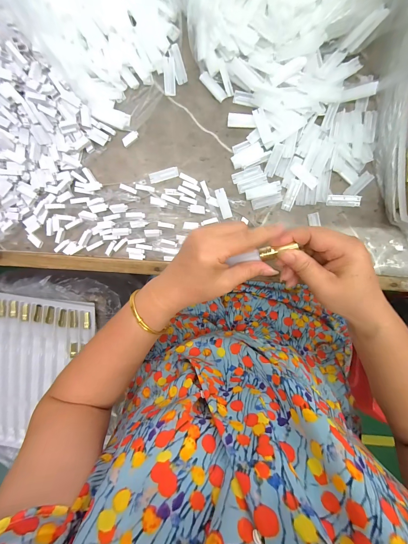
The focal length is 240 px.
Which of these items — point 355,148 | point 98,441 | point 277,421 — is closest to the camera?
point 277,421

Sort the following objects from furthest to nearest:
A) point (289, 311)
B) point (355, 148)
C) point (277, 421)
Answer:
point (289, 311) > point (355, 148) > point (277, 421)

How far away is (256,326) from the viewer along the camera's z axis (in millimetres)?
369

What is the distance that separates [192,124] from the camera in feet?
1.07

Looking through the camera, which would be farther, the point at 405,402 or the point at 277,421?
the point at 405,402

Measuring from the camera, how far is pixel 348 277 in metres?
0.22

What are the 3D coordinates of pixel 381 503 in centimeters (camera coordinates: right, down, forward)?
(11.4, 14.8, 15.3)

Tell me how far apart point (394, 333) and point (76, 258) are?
39.7cm

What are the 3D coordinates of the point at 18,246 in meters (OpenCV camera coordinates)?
(-0.287, -0.039, 0.368)

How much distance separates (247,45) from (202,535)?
0.45m

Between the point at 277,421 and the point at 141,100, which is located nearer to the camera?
the point at 277,421

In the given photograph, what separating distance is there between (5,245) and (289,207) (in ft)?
1.40

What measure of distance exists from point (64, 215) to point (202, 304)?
0.25 meters

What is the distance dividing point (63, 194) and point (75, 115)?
10.4 centimetres

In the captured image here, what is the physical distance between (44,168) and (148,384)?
1.092 feet

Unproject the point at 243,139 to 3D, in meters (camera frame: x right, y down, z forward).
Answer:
(0.054, -0.179, 0.322)

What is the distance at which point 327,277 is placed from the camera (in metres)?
0.23

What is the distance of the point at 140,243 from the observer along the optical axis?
13.67 inches

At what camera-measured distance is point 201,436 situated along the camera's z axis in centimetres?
18.7

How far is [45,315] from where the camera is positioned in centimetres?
56.8

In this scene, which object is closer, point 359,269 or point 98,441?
point 359,269

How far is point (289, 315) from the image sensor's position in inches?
15.18

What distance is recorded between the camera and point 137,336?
25.9 centimetres
